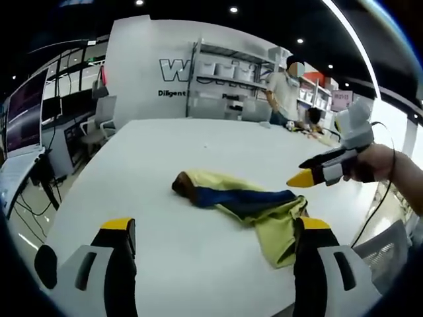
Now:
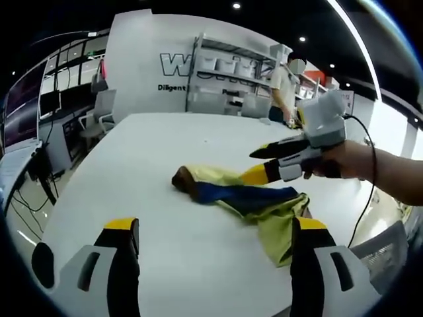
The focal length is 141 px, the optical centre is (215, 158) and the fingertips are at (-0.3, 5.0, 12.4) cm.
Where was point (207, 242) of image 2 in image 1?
[205, 245]
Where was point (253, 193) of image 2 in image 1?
[251, 197]
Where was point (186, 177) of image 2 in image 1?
[186, 182]
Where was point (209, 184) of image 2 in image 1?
[208, 189]
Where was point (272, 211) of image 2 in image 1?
[270, 214]
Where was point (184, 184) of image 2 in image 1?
[184, 189]
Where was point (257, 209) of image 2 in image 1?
[255, 213]
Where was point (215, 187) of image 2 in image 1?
[214, 191]
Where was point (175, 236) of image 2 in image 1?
[174, 239]
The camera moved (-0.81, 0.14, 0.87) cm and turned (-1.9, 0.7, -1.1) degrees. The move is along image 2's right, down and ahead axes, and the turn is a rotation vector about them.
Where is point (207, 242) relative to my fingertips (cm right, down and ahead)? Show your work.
Same point in image 1: (205, 245)
Lens distortion: too large to triangulate
Depth by eye ~ 20.5 cm
Right of the camera ~ -1.3 cm
Down from the camera ~ 14.2 cm
Offset = (right, down, depth) - fingertips = (-1.3, 14.2, 20.5) - (-0.3, 5.0, 12.4) = (-1.0, 9.2, 8.1) cm
Between the fingers? no
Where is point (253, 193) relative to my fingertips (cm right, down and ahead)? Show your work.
Same point in image 1: (251, 197)
Lens distortion: small
Corrected for the turn = (251, 197) rotated by (1.9, -0.7, 1.1) degrees = (248, 193)
Disparity in x = 248 - 253 = -5 px, too small to triangulate
Depth by eye ~ 27.7 cm
Right of the camera ~ 8.0 cm
Down from the camera ~ 7.4 cm
Offset = (right, down, depth) - fingertips = (8.0, 7.4, 27.7) - (-0.3, 5.0, 12.4) = (8.3, 2.4, 15.3) cm
Between the fingers? no
